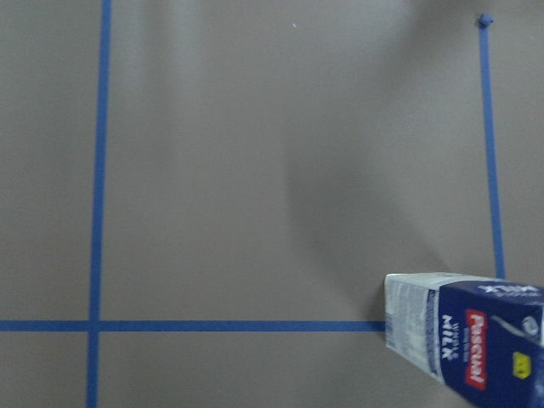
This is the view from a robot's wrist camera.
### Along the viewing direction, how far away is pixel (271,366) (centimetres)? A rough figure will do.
38 cm.

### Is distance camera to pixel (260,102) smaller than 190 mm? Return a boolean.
False

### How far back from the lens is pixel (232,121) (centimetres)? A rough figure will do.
40 cm.

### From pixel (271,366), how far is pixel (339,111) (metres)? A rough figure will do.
0.26 m.

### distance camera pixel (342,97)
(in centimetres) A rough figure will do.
41 cm.

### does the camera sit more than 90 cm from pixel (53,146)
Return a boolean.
False

